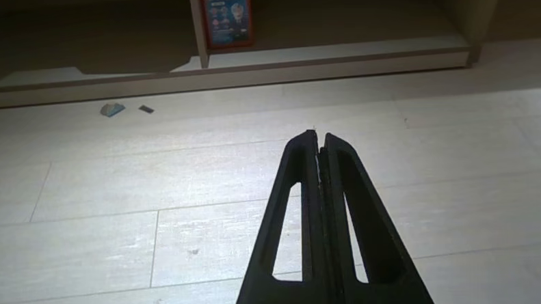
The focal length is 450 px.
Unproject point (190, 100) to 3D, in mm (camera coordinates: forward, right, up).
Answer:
(1258, -223, 144)

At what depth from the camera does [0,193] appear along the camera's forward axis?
1029 mm

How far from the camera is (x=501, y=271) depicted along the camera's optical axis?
82.6 centimetres

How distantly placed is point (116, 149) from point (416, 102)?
0.803 meters

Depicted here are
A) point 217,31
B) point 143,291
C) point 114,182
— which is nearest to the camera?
point 143,291

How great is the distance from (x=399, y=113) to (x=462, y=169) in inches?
9.35

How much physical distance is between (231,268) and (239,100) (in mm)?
540

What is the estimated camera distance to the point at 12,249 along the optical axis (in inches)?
35.94

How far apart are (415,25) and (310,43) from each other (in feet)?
1.114

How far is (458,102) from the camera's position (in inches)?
47.58

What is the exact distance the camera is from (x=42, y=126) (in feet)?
3.939

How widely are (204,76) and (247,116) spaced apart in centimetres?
18.2

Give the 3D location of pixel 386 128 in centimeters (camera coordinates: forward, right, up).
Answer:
(114.0, 30.1, 6.0)

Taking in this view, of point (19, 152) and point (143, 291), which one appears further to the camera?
point (19, 152)

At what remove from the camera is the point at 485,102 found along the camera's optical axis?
120.4 cm

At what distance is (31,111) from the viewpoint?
125.3 cm

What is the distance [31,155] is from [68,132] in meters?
0.108

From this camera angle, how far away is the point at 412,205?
95.6 cm

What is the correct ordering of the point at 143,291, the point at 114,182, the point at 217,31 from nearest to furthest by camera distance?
the point at 143,291 < the point at 114,182 < the point at 217,31

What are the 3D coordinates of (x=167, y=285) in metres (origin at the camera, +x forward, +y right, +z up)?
(0.838, -0.195, -0.253)

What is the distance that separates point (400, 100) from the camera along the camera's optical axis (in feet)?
4.029

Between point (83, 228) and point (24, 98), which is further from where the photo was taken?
point (24, 98)
